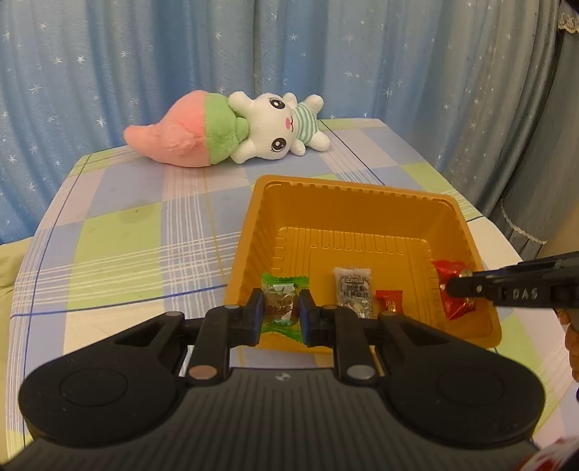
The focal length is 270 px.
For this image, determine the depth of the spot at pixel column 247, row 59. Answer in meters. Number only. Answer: 0.517
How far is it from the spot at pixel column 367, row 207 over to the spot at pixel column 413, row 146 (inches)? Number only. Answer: 28.1
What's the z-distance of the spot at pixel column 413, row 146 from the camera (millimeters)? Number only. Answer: 877
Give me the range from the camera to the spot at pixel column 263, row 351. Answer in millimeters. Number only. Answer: 253
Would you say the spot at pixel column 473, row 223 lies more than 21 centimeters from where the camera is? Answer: yes
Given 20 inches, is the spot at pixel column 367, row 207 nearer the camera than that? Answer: yes
